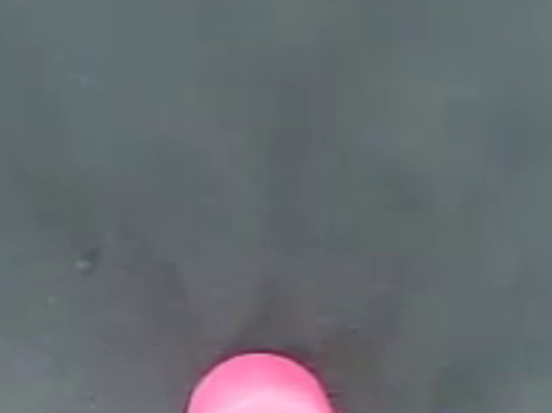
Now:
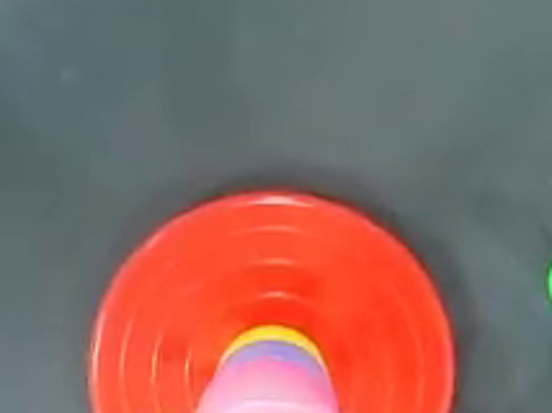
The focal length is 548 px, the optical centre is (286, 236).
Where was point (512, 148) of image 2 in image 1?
[372, 390]
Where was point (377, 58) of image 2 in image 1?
[78, 277]
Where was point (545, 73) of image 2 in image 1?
[434, 203]
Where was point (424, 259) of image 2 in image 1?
out of view
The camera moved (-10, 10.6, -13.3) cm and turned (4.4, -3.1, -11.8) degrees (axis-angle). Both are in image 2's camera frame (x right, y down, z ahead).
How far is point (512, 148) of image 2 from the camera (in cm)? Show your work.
In image 1: (372, 390)
Lens distortion: too large to triangulate
Depth: about 27.4 cm
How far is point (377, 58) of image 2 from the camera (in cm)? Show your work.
In image 1: (78, 277)
Lens distortion: too large to triangulate
Depth: about 27.7 cm
